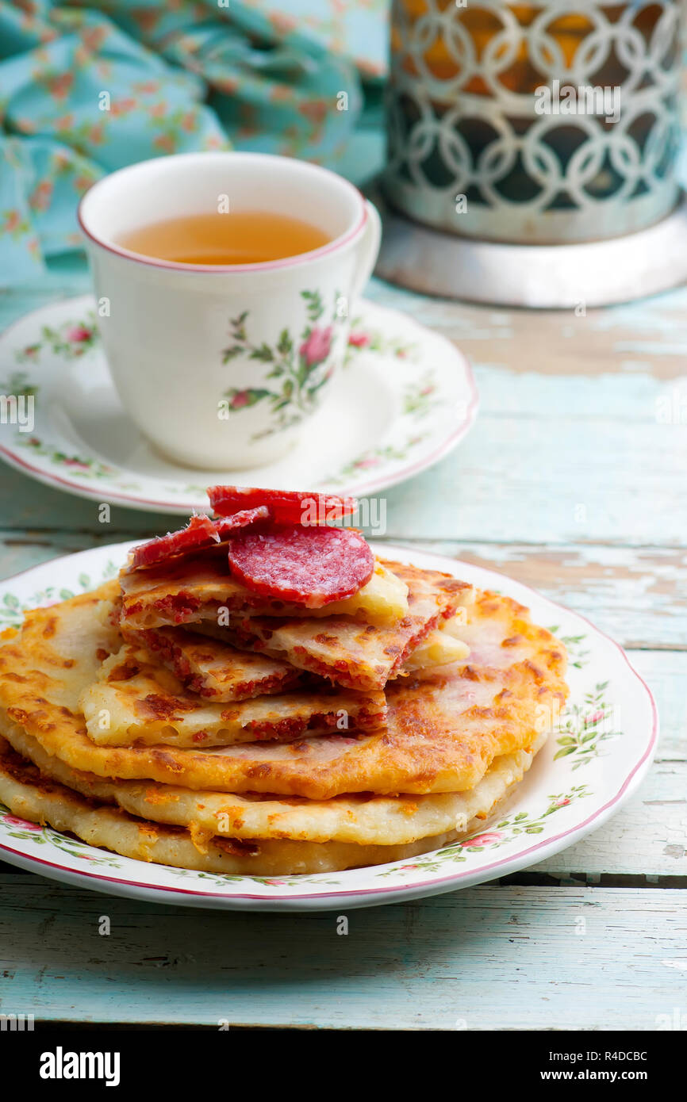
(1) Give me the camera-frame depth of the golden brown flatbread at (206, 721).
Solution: roughly 448 millimetres
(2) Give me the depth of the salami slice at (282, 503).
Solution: roughly 467 millimetres
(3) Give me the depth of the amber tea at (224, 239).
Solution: roughly 617 millimetres
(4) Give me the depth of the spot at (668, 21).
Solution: roughly 686 millimetres
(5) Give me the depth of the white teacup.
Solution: roughly 570 millimetres
